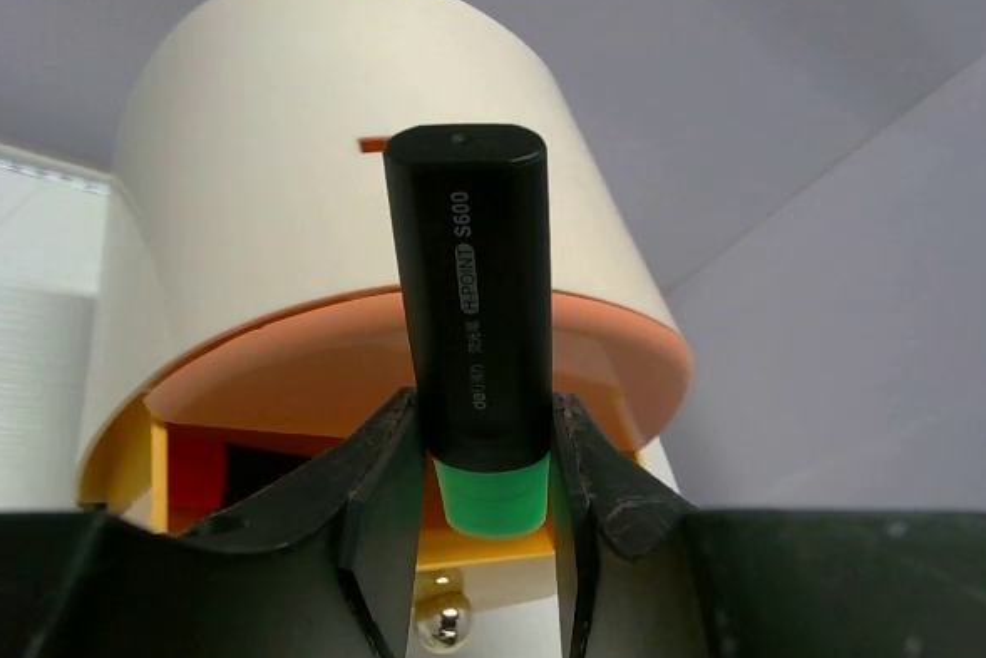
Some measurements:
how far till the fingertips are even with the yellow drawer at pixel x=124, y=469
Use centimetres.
1.5 centimetres

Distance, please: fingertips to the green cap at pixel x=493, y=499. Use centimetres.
2.1 centimetres

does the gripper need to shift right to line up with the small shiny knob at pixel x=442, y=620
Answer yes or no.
no

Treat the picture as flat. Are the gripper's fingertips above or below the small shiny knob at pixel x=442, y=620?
above

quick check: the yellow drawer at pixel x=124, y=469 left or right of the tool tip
left

